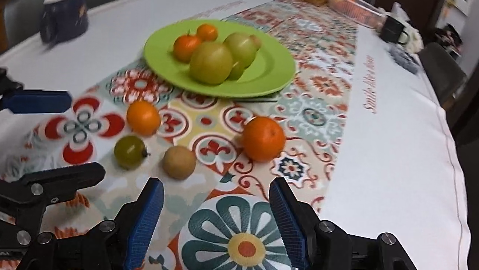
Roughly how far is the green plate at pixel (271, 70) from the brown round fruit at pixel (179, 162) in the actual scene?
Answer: About 0.194 m.
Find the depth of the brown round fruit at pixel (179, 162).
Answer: About 0.172 m.
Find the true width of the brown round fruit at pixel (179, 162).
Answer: About 0.027 m.
